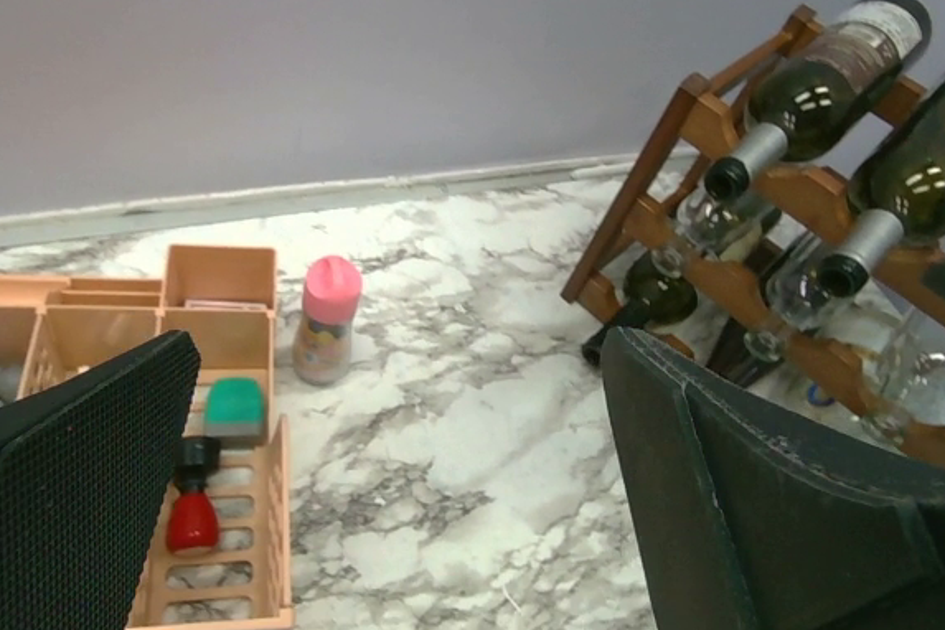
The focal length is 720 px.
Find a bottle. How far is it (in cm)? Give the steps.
Location: (817, 96)
Edge pixels: (784, 66), (847, 129)
Size in pixels = √((847 - 784)² + (129 - 66)²) = 89 px
Actual size ≈ 6.5 cm
Depth = focal length × actual size / size in pixels = 720 × 6.5 / 89 = 52.6 cm
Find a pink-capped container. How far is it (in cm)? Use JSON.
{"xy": [330, 279], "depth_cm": 51.8}
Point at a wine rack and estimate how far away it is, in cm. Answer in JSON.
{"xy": [700, 121], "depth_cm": 53.2}
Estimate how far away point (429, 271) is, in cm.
71.0
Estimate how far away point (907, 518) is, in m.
0.057
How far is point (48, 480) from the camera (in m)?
0.091
